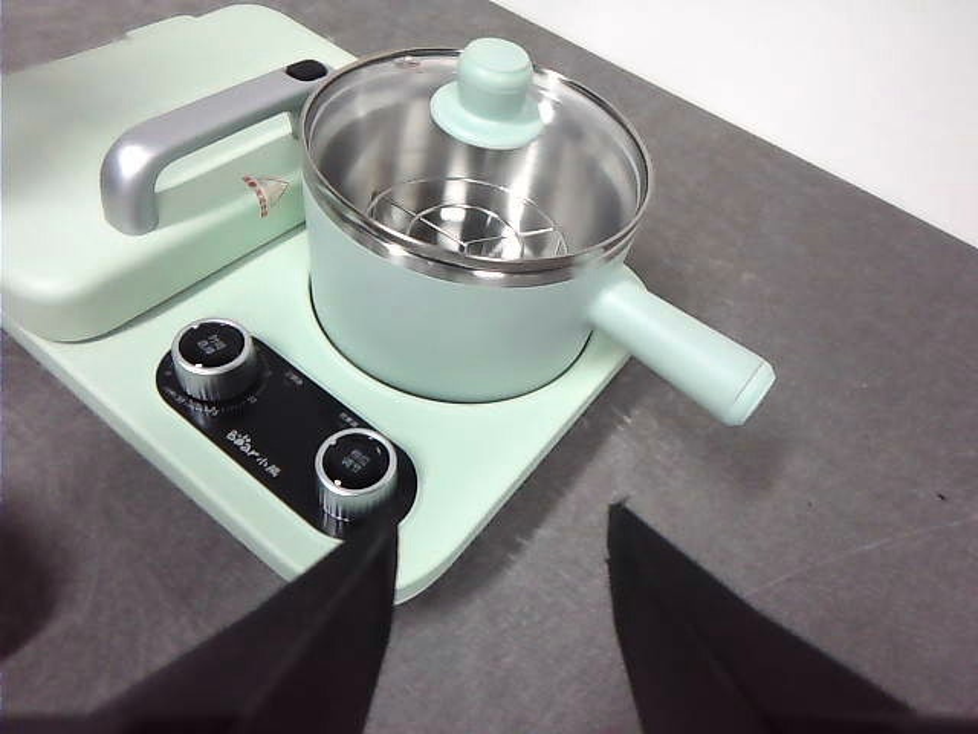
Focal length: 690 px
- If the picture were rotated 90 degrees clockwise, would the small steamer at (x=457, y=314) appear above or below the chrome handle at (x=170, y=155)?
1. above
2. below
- 2
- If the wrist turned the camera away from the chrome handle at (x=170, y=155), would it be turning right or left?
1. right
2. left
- 1
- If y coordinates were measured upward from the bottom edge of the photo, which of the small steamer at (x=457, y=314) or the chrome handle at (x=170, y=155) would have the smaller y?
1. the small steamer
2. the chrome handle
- 1
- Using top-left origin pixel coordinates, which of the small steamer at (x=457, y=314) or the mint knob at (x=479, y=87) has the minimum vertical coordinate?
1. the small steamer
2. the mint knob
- 2
